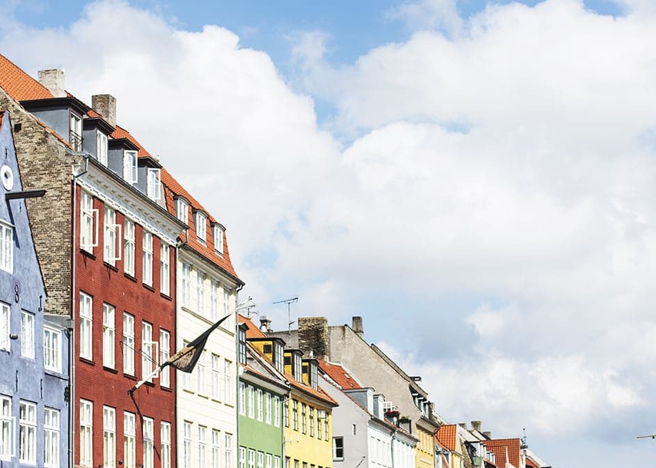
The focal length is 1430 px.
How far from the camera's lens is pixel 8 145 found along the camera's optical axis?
143 feet

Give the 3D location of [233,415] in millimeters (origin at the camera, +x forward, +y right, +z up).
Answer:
(66724, -4370, -8401)

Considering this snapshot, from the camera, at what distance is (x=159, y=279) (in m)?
58.2

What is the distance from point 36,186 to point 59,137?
1873 millimetres

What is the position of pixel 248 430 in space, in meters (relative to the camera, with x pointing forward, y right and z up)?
(69.19, -3.83, -9.44)

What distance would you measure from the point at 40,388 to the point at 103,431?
6.17 metres

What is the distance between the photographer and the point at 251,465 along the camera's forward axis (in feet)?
228

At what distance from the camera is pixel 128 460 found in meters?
53.2

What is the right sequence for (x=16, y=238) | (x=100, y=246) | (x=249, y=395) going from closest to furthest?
1. (x=16, y=238)
2. (x=100, y=246)
3. (x=249, y=395)

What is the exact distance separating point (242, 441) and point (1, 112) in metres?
28.9

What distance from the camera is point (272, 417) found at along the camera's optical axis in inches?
2901

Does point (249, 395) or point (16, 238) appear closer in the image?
point (16, 238)

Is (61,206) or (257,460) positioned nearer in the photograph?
(61,206)

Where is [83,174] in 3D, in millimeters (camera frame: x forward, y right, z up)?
(49110, -8363, 2025)

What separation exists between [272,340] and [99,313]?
27.7 m

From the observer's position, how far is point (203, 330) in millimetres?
64116

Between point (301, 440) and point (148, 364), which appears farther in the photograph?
point (301, 440)

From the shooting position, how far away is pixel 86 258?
49759mm

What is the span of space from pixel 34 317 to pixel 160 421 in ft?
44.6

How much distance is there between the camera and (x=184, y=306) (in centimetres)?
6146

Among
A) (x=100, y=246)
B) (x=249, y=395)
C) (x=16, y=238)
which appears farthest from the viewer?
(x=249, y=395)

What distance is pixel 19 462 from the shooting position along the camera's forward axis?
42663 millimetres

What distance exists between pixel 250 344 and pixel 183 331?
640 inches
